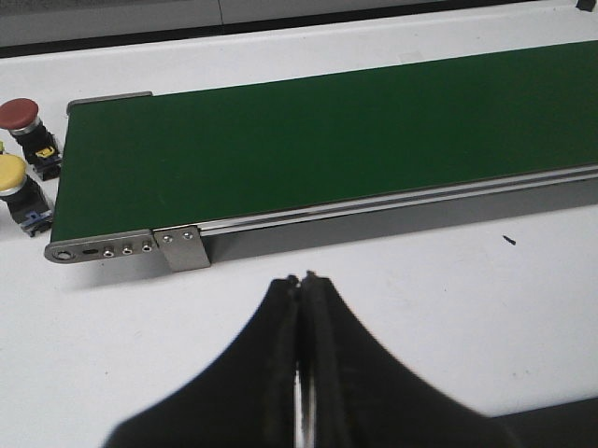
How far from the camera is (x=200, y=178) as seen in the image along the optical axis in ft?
1.268

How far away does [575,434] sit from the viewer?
0.343m

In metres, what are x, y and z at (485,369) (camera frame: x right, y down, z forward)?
(0.149, 0.132, 0.372)

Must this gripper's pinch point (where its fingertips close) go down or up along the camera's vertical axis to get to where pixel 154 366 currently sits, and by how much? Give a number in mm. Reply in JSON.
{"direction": "down", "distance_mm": 97}

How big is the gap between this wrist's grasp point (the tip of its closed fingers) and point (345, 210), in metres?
0.269

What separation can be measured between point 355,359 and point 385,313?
336mm

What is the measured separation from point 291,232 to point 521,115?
0.787 feet

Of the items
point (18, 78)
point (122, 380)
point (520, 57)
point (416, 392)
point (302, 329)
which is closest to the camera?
point (416, 392)

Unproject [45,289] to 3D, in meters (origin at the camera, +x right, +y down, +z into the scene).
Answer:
(-0.223, 0.074, 0.407)

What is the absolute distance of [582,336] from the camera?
1.267ft

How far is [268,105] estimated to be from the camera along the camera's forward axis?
0.434m

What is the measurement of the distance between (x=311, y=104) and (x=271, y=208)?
0.124 meters

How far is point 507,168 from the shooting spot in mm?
392

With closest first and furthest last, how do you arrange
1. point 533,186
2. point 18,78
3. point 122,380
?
point 122,380
point 533,186
point 18,78

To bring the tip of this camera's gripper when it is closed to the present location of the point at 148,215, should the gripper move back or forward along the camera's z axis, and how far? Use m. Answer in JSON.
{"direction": "forward", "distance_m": 0.250}

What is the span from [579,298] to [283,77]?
1.280ft

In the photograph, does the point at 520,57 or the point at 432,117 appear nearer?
the point at 432,117

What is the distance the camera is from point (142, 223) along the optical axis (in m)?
0.361

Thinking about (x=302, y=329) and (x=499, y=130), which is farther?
(x=499, y=130)

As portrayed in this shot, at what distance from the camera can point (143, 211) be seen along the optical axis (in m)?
0.368

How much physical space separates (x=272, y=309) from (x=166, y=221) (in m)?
0.288

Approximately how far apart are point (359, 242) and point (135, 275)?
0.207 metres

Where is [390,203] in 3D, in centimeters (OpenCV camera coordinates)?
(7.5, -0.1, 38.5)

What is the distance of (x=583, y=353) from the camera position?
0.379 meters

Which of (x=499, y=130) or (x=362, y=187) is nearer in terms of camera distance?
(x=362, y=187)

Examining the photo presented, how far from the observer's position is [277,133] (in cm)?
41.5

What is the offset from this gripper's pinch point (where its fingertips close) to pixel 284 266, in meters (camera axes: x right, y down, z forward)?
(-0.014, 0.023, 0.306)
